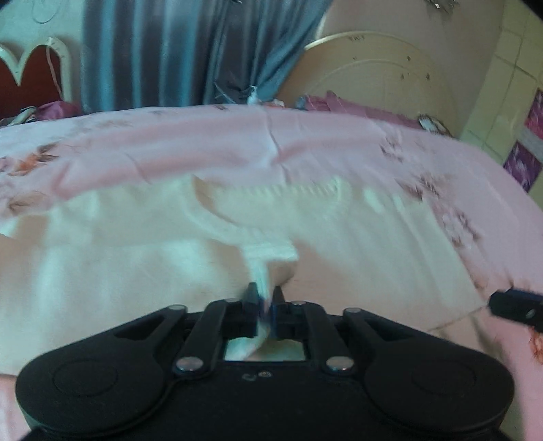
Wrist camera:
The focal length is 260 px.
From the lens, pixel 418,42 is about 51.6 inches away.
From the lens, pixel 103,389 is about 1.6 inches away.
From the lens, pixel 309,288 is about 6.9 inches away.
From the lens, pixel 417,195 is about 12.8 inches away.
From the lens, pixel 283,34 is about 46.0 inches away.
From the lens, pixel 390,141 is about 17.4 inches away.
